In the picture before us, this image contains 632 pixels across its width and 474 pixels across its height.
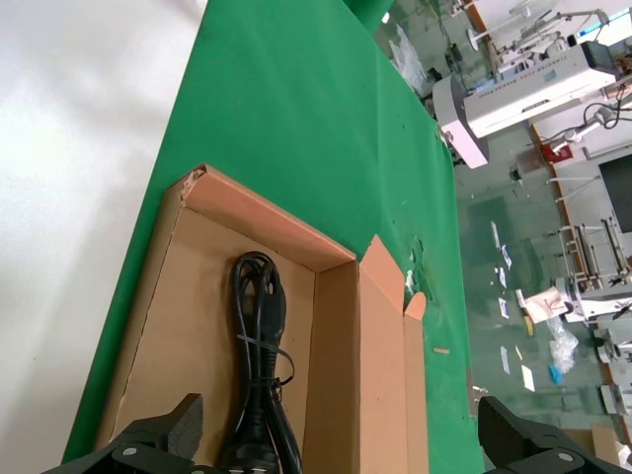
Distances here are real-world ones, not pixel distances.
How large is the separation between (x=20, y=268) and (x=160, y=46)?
211 mm

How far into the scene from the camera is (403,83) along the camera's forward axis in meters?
0.725

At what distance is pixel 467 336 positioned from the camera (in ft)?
2.153

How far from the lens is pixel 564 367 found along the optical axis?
13.167 feet

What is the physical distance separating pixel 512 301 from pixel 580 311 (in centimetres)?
193.3

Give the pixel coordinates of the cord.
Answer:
[260,355]

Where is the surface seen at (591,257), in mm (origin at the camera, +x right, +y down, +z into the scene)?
(3595, 232, 5044)

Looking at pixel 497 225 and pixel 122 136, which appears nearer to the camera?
pixel 122 136

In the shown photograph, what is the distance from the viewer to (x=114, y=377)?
222mm

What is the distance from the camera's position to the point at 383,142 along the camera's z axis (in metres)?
0.600

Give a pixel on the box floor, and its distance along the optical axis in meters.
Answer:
(187, 315), 0.275 meters

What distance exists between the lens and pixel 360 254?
0.473m

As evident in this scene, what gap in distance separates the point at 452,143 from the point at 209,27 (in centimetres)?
268.9

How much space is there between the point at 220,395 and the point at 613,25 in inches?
216.14

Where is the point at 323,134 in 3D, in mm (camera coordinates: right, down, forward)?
(6, -129, 476)

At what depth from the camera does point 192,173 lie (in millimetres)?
259

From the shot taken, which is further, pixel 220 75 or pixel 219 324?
pixel 220 75

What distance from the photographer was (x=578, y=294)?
15.242 ft

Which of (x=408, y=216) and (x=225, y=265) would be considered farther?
(x=408, y=216)
